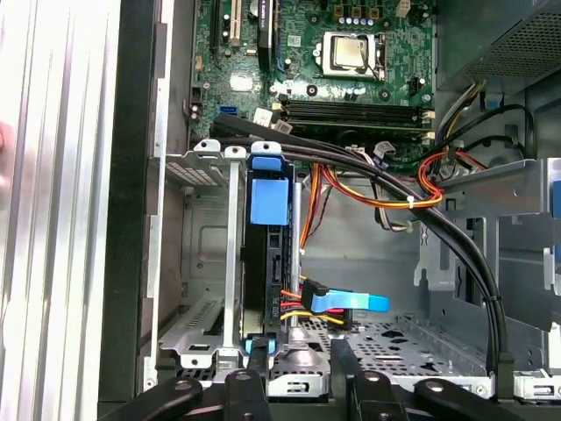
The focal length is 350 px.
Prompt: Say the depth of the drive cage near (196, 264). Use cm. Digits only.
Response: 34.8

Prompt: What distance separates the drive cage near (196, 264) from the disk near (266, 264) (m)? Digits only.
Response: 0.165

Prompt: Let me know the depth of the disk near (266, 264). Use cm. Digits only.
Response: 20.3

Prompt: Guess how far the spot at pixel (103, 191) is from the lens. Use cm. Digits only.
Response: 35.3

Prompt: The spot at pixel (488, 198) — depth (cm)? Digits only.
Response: 26.0

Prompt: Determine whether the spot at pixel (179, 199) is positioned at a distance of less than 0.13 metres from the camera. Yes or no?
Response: No

